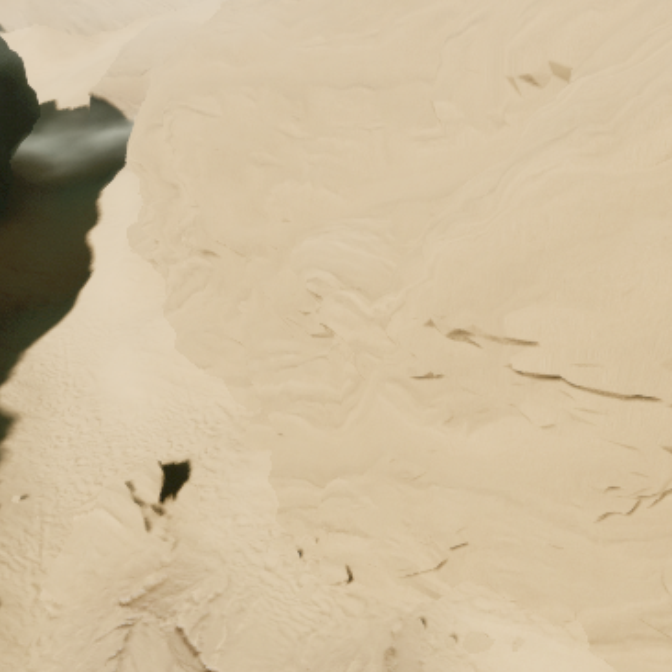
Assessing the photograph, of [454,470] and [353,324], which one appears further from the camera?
[353,324]

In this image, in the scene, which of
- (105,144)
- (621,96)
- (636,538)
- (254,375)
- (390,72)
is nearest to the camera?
(621,96)

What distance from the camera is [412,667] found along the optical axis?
44.3ft

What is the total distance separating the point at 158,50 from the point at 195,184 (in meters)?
29.2

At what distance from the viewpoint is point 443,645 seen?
13746 mm

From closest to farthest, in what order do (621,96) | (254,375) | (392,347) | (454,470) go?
1. (621,96)
2. (454,470)
3. (392,347)
4. (254,375)

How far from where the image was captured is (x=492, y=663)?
43.1ft

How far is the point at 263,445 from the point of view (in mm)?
19737

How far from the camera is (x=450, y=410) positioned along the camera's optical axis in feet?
49.9

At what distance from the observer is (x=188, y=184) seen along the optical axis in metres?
22.1

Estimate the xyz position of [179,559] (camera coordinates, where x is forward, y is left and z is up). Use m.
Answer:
(16.80, 4.62, -6.58)

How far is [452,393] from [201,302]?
12.7 metres

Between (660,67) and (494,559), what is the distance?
35.8 ft

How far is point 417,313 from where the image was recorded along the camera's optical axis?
14.8 metres

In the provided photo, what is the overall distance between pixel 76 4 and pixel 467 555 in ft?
224

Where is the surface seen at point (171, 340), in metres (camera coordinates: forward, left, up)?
(24.97, 7.03, -0.26)

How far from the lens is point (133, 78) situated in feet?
147

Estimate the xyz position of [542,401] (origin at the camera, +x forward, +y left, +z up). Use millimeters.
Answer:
(13371, -4681, -1518)

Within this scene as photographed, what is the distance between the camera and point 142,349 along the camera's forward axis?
82.6 feet

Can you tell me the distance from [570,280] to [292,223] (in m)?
10.4

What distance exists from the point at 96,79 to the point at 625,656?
194 ft

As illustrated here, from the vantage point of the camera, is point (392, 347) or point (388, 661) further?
point (392, 347)

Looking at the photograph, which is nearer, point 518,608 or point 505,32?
point 518,608
